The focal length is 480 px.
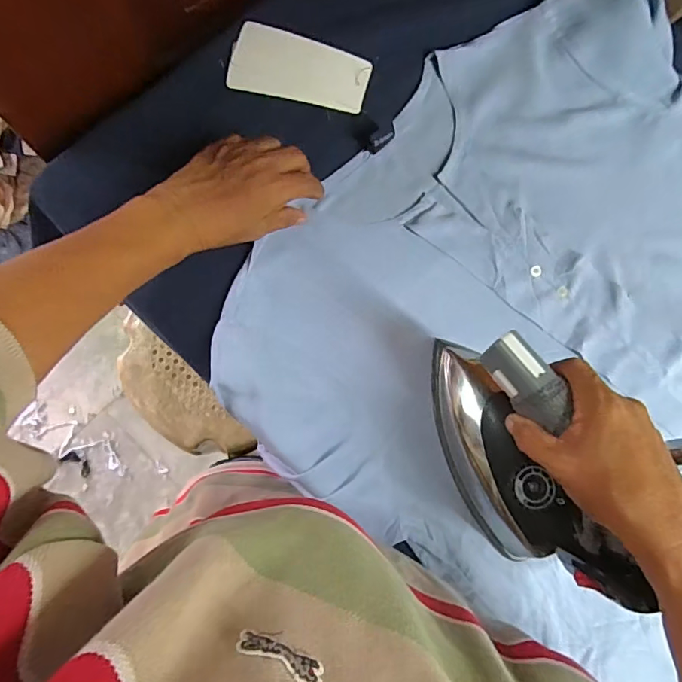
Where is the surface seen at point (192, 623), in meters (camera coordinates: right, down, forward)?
(-0.051, 0.097, 0.164)

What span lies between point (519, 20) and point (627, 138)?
0.157m

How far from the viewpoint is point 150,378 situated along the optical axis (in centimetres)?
74.2

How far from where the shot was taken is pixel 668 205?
47.5 centimetres

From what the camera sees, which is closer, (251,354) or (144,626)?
(144,626)

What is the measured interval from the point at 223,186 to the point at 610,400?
29.3 centimetres

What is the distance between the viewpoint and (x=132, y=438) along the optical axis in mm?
1130

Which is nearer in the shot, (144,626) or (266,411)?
(144,626)

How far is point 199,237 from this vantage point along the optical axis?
0.348 meters

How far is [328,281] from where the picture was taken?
41.2 centimetres

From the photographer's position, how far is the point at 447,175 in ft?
1.451

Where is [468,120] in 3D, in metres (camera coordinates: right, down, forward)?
(0.120, -0.208, 0.450)

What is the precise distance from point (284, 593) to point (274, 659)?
1.70 inches

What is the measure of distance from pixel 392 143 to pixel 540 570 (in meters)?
0.401

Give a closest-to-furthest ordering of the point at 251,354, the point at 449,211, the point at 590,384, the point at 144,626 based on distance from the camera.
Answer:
the point at 144,626 → the point at 590,384 → the point at 251,354 → the point at 449,211

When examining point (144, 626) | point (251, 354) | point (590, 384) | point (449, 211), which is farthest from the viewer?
point (449, 211)

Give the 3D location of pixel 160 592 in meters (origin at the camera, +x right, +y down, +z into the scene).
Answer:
(-0.062, 0.087, 0.164)

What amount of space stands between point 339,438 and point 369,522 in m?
0.074

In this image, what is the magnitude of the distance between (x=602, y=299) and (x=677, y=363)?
9.7 cm

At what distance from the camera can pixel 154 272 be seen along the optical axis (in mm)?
336

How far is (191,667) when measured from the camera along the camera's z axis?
151 mm

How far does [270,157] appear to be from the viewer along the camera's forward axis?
1.192ft

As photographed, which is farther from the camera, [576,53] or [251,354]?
[576,53]
